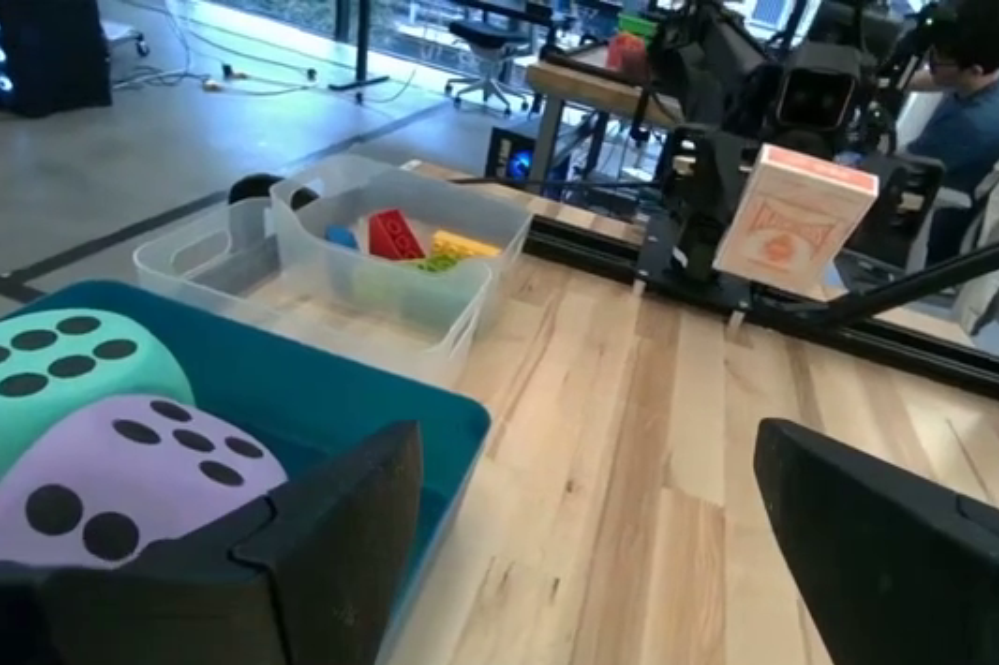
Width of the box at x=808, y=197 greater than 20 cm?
no
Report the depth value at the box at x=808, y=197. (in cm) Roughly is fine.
Roughly 35 cm from the viewpoint.
